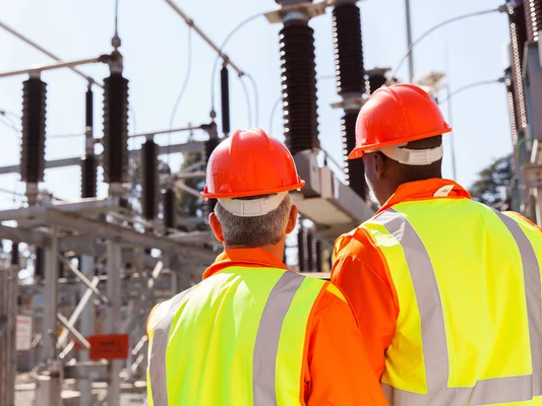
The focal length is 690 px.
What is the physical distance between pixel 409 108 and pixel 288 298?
852mm

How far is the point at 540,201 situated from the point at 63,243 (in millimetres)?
6085

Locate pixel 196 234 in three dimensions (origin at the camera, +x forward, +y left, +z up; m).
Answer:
(10.27, 1.10, -0.47)

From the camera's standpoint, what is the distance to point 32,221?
6677mm

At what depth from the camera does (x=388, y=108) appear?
209 centimetres

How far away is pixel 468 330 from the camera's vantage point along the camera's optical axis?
1753mm

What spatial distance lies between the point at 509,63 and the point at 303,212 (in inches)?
194

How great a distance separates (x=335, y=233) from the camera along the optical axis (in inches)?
223

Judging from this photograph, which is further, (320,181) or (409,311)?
(320,181)

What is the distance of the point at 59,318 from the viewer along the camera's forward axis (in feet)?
26.6

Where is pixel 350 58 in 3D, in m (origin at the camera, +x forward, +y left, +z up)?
(5.55, -0.63, 1.16)

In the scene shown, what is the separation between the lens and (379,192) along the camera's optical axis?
207cm

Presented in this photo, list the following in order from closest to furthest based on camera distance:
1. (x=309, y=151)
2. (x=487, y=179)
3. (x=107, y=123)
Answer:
(x=309, y=151) < (x=107, y=123) < (x=487, y=179)

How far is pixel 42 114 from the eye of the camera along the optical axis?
662 centimetres

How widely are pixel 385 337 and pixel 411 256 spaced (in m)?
0.22

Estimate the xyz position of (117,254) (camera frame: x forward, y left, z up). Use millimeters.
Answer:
(8126, 1797, -601)

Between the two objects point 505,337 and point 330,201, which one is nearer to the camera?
point 505,337

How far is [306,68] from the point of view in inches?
182

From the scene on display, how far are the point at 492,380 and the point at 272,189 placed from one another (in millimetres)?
736

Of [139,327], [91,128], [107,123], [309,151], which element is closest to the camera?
[309,151]

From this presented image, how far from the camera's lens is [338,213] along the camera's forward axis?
5.01 meters

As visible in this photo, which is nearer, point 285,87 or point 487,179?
point 285,87

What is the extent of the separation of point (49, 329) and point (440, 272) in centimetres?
613
